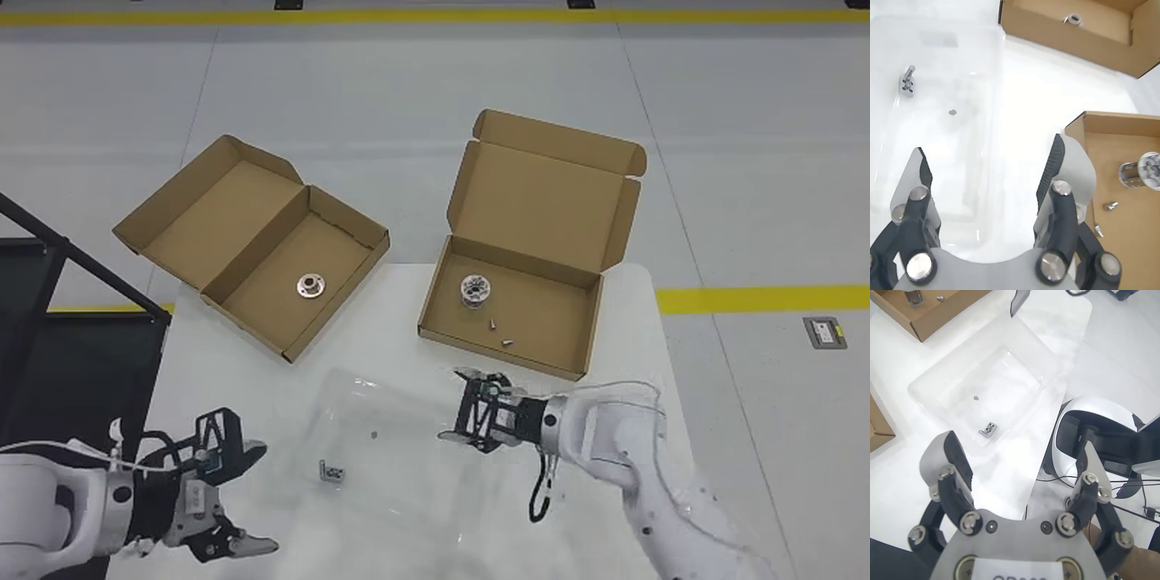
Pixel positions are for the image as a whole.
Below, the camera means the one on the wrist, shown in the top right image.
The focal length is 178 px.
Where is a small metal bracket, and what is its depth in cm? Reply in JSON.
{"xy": [906, 84], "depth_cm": 31.4}
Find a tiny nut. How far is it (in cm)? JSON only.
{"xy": [952, 113], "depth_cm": 31.5}
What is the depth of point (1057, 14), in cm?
40.2
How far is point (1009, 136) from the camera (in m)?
0.313
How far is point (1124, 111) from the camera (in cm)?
34.2
